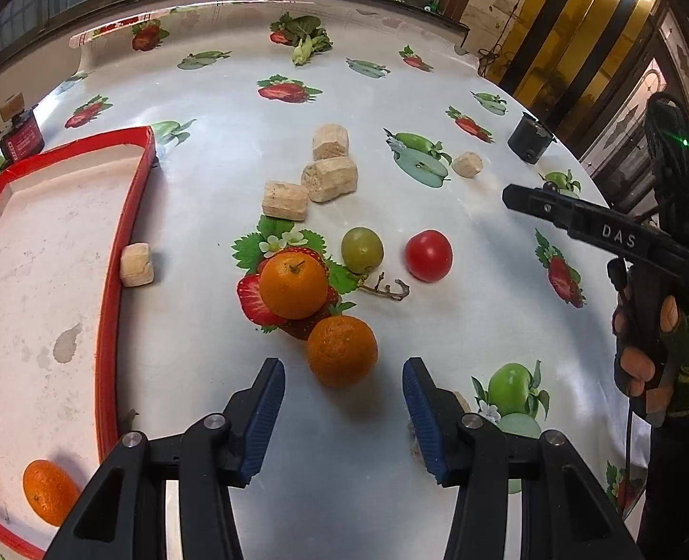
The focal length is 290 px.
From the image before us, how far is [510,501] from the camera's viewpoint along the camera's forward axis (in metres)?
0.127

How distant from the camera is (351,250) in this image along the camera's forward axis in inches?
6.72

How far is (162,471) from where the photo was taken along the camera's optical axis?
0.059 meters

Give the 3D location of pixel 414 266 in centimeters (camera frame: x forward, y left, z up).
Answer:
(18.2, -4.4, 0.8)

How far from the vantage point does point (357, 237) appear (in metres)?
0.171

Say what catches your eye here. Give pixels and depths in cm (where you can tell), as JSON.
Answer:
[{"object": "red tomato", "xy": [428, 256], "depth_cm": 17.5}, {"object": "green grape", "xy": [362, 250], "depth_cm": 16.9}, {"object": "red tray", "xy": [107, 311], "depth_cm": 10.8}, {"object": "orange", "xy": [48, 491]}]

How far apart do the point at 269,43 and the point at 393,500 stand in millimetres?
619

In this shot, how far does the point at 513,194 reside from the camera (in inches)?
6.64

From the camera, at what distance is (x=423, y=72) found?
46.0 centimetres

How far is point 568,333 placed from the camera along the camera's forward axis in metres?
0.208

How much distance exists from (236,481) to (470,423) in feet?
0.223

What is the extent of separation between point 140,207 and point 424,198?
0.226 metres

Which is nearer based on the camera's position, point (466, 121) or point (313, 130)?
point (313, 130)

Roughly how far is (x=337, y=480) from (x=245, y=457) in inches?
3.09

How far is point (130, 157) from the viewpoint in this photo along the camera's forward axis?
0.184 meters

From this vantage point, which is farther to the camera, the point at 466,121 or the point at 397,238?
the point at 466,121

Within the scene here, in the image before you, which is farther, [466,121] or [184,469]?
[466,121]

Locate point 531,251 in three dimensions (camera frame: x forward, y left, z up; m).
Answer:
(0.246, -0.184, 0.029)
